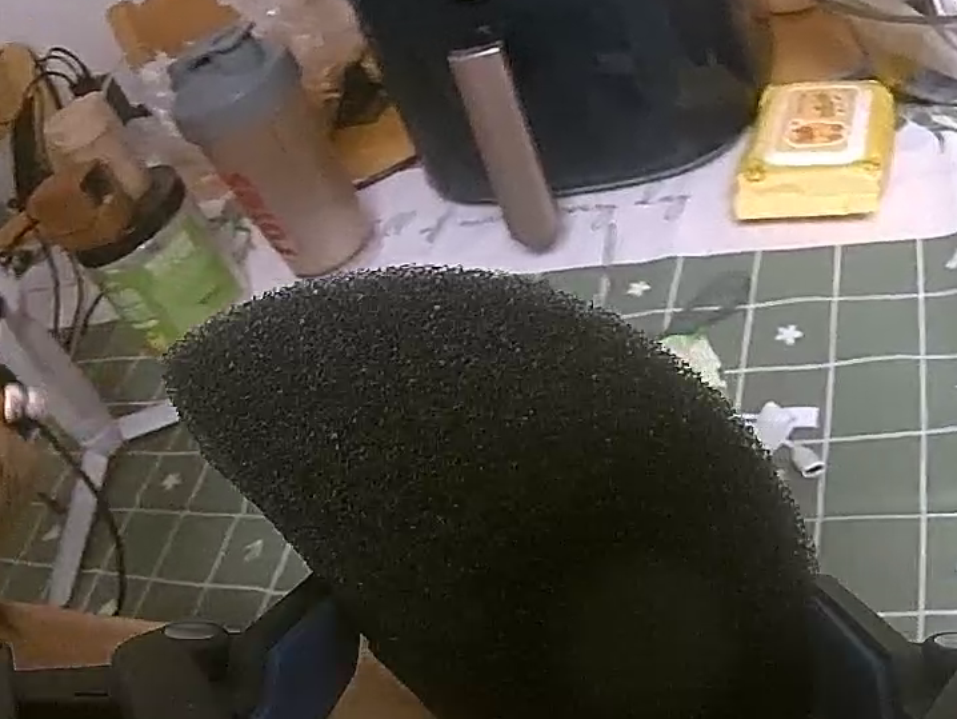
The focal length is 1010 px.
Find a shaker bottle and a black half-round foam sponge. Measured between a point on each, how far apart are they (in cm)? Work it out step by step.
Shaker bottle: pixel (240, 102), depth ~ 60.2 cm
Black half-round foam sponge: pixel (543, 518), depth ~ 11.8 cm
Offset across the image ~ 27.8 cm
Depth offset = 60.2 - 11.8 = 48.4 cm
Total distance = sqrt(offset across the image**2 + depth offset**2) = sqrt(27.8**2 + 48.4**2) = 55.8 cm
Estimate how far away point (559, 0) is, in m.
0.57
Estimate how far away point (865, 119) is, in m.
0.60
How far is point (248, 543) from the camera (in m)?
0.55
